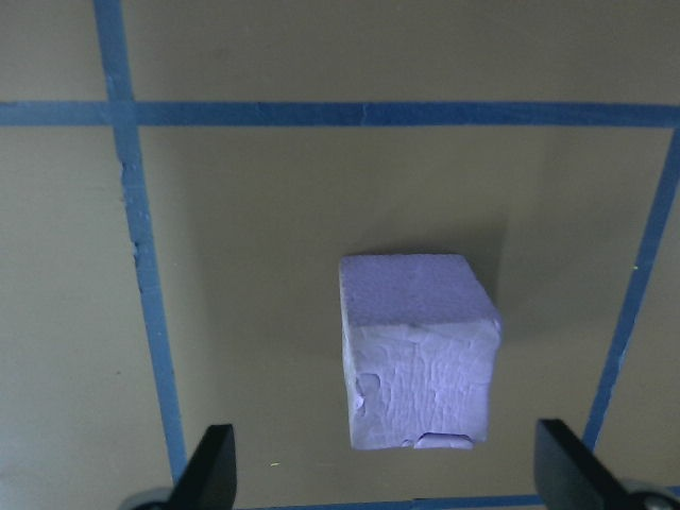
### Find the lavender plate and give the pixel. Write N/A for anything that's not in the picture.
N/A

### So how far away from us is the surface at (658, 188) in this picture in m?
Approximately 0.228 metres

